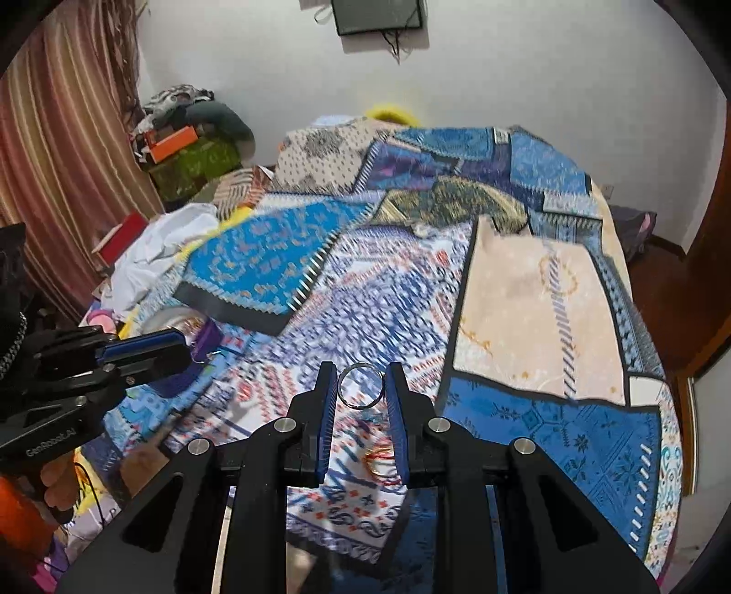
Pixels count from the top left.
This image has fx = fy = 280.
Query: What depth would a depth sensor at the camera report for the point at (442, 427)? I need it in inches. A rough figure will do.
Result: 3
Query: What depth would a depth sensor at the camera report for the point at (585, 282)? I need it in inches. A rough figure will do.
Result: 9
Query: What depth would a depth sensor at the camera report for the patterned bedspread at (539, 297)? I need it in inches. A rough figure will do.
Result: 9
Query: What depth would a depth sensor at the camera report for the point at (498, 161)? I need it in inches. A rough figure will do.
Result: 21
Query: What depth would a depth sensor at the camera report for the point at (466, 166)? I need it in inches. A rough figure will do.
Result: 22
Query: What depth would a depth sensor at the camera report for the point at (589, 269)? I need it in inches. A rough figure will do.
Result: 10
